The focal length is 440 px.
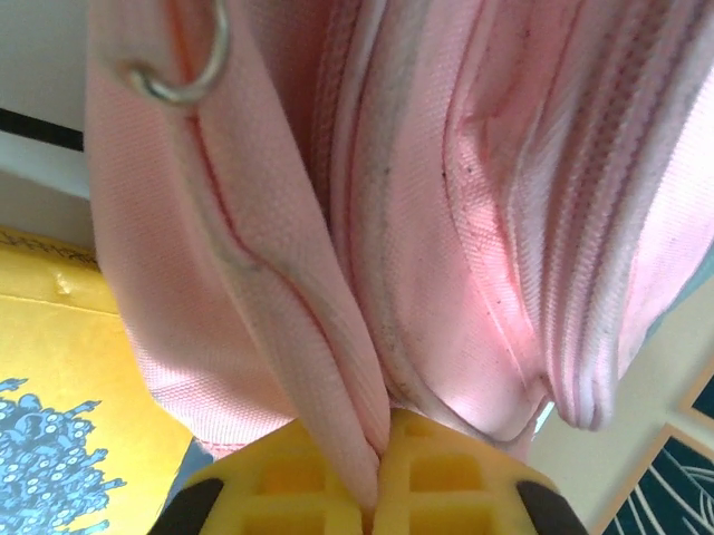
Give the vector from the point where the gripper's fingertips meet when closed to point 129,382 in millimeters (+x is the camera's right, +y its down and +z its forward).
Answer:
(-56, -7, 13)

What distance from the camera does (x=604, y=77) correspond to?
6.9 cm

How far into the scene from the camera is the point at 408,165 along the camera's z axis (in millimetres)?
73

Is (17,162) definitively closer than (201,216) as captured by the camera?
No

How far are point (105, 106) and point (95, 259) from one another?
0.125 feet

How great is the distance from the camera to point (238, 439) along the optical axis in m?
0.097

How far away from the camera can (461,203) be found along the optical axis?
83 mm

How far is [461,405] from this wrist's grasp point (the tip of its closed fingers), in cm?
2.4

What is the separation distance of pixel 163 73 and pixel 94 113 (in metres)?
0.023

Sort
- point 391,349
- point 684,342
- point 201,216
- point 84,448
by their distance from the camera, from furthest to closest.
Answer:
1. point 684,342
2. point 84,448
3. point 391,349
4. point 201,216

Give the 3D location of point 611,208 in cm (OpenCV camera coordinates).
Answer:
(4.4, -1.1, 7.6)

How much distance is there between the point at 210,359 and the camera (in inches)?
3.47

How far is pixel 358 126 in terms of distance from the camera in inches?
2.71

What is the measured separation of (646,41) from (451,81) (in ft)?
0.094

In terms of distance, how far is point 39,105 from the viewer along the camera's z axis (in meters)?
0.081

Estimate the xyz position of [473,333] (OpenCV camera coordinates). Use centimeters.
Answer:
(2.6, 1.4, 9.7)

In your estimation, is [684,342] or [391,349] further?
[684,342]

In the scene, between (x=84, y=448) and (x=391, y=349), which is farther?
(x=84, y=448)

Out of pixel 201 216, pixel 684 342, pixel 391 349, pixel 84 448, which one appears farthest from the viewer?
pixel 684 342

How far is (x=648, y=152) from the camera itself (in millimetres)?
70

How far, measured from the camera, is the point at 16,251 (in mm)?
82

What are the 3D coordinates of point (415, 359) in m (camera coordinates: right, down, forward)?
(0.012, 0.018, 0.088)

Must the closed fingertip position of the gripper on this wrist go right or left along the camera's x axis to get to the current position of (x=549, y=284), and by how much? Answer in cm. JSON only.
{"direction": "right", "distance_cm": 3.8}

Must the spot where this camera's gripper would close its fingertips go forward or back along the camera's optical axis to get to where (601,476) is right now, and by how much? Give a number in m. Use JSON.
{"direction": "forward", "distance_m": 0.474}

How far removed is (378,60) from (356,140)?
1.2 centimetres

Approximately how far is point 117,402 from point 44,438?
0.016 metres

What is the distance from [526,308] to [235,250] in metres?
0.064
